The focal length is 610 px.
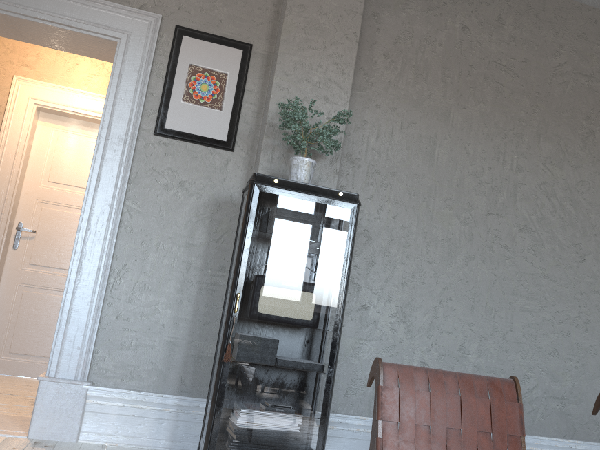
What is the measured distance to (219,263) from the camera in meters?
3.52

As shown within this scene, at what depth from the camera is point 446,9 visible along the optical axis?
4025 mm

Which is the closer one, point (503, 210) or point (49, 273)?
point (503, 210)

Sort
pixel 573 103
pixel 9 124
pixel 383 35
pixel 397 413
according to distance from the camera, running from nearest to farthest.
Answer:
pixel 397 413 → pixel 383 35 → pixel 573 103 → pixel 9 124

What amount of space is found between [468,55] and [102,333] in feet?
9.38

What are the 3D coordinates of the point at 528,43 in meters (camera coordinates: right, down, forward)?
(1.57, -1.25, 4.14)

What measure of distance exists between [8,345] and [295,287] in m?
3.20

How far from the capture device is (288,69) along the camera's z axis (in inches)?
139

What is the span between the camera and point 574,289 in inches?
157

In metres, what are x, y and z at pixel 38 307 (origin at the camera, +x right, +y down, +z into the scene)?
(-2.15, 0.68, 5.13)

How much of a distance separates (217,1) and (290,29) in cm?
50

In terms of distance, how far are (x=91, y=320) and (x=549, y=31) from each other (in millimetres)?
3511

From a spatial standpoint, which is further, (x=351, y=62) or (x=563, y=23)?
(x=563, y=23)

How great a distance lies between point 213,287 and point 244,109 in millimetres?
1069

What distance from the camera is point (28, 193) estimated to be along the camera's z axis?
521 cm

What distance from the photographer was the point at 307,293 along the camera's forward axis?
9.76 feet

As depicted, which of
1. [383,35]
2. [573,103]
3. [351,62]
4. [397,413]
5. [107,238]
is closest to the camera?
[397,413]

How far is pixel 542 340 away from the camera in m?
3.90

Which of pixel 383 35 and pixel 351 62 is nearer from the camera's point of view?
pixel 351 62

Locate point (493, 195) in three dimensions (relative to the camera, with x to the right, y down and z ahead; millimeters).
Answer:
(1270, -197, 3944)

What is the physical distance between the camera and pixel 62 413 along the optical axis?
10.5ft

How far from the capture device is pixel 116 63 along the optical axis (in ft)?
11.5

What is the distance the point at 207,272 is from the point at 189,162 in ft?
2.10
